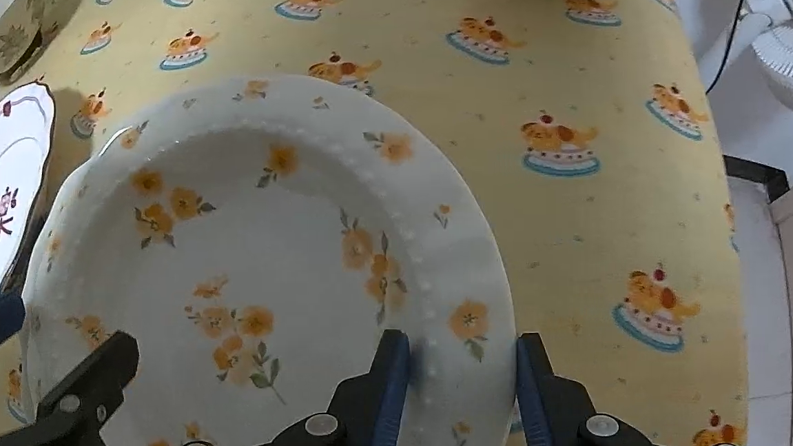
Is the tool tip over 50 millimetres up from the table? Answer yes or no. no
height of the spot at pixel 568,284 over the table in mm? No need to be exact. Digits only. 0
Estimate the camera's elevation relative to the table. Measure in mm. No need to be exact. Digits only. 163
